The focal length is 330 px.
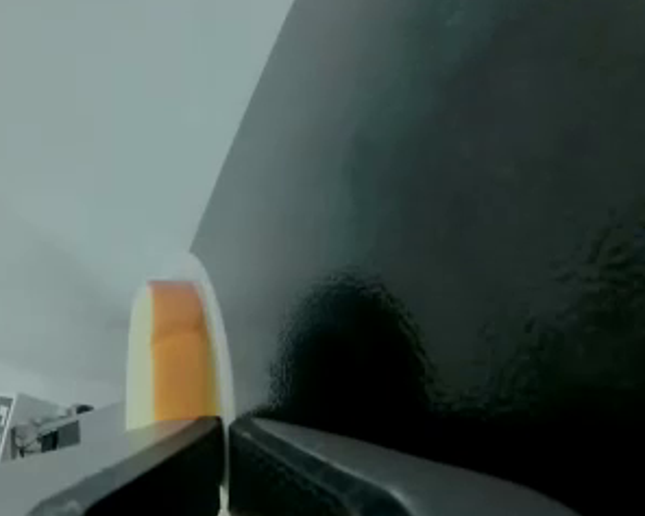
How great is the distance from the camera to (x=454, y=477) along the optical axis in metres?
0.066

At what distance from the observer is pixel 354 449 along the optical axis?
7.9 centimetres

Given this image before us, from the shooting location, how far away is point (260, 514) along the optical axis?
0.088 m

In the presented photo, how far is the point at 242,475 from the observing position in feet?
0.316

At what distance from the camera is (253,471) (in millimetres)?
93
